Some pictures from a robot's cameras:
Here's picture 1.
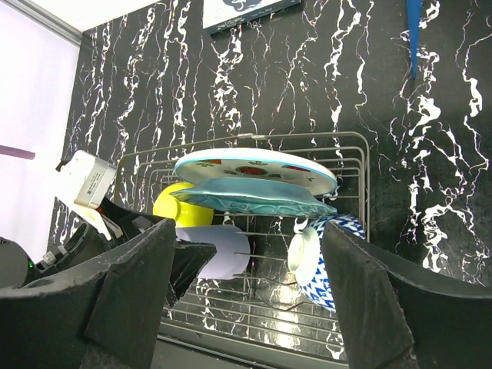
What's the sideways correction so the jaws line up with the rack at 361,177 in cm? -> Estimate: 16.5 centimeters right.
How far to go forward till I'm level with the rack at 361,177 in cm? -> Something like 20.9 centimeters.
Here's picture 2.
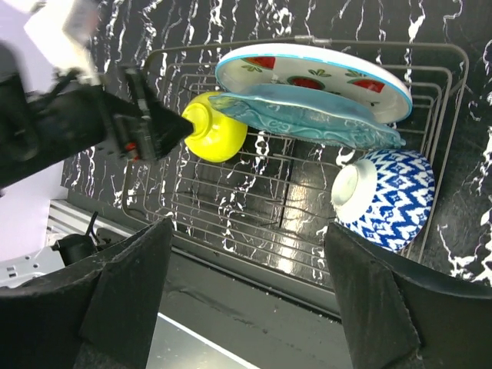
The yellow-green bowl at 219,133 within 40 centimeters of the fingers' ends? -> Yes.
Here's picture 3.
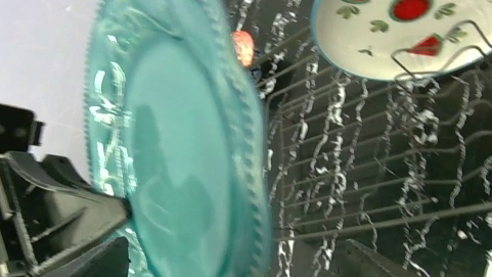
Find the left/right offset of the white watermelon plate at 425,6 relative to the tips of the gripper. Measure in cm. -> Around 19.0 centimeters right.
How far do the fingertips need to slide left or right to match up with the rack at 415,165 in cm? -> 21.7 centimeters right to line up with the rack at 415,165.
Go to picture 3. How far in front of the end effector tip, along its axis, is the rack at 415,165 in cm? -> Looks like 24.9 centimeters.
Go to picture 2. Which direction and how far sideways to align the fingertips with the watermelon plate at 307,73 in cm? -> 6.0 centimeters right, approximately.
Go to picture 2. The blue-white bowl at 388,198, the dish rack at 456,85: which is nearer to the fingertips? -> Go with the blue-white bowl.
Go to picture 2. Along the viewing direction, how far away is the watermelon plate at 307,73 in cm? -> The watermelon plate at 307,73 sits about 29.1 centimeters away.
